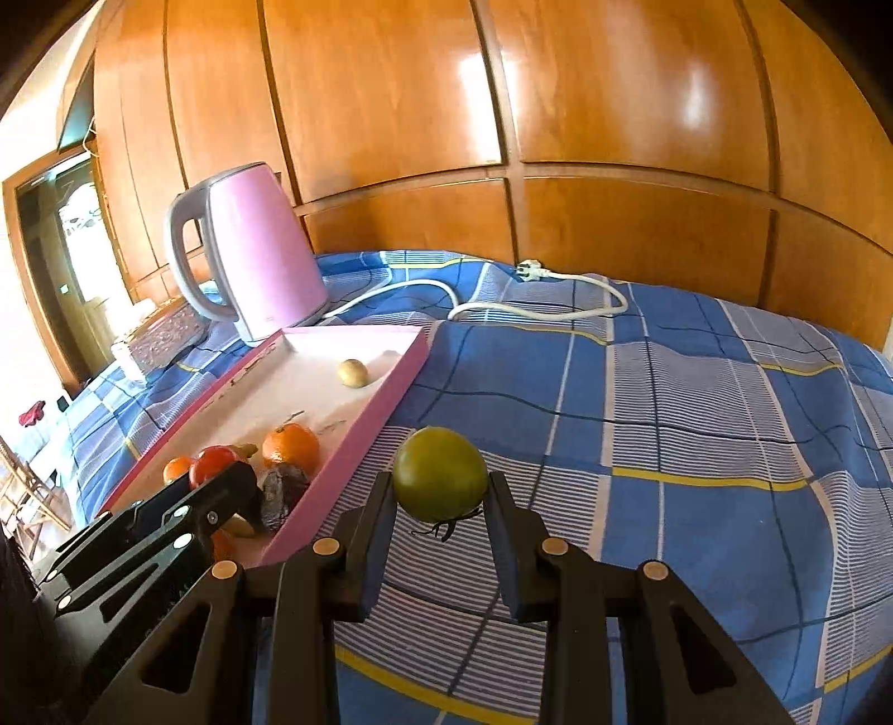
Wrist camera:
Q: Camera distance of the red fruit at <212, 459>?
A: About 13.4 centimeters.
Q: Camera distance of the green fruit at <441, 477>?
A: About 10.5 centimeters.
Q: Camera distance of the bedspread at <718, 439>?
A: About 18.8 centimeters.
